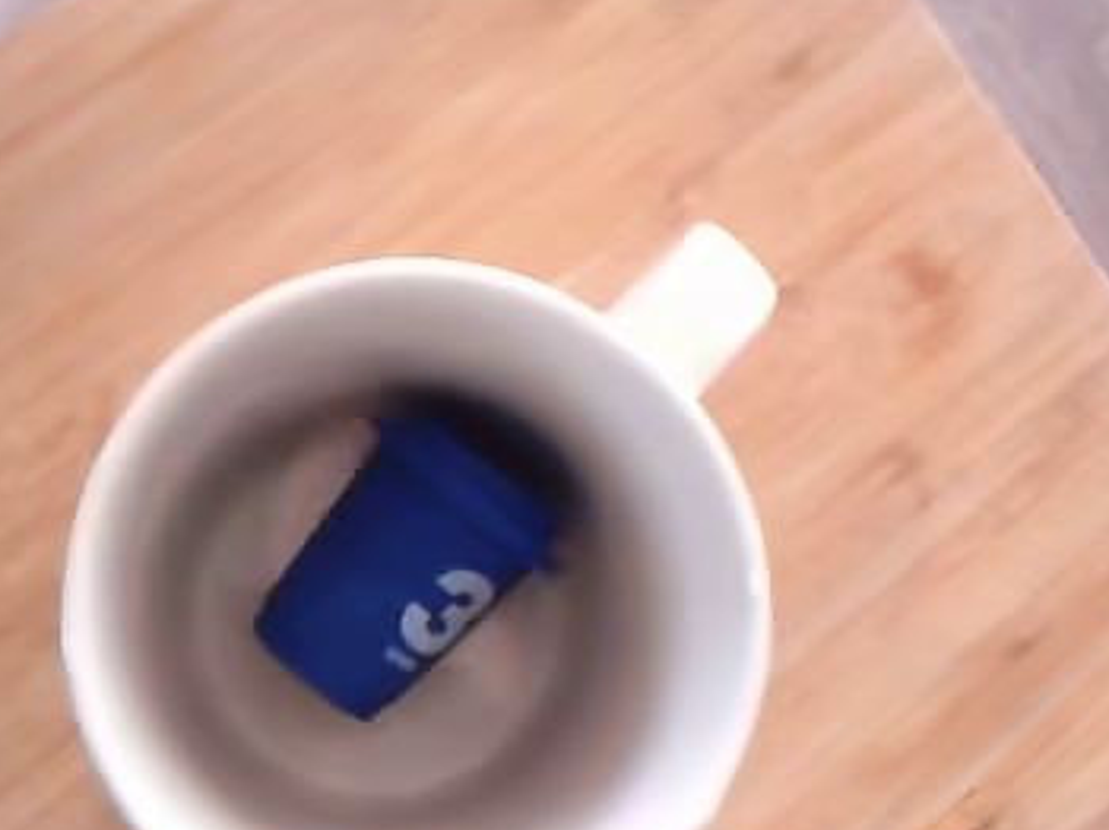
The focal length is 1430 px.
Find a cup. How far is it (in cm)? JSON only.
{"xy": [543, 774], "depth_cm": 22.5}
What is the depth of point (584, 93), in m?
0.263
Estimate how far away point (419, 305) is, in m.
0.178
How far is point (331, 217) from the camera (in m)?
0.251
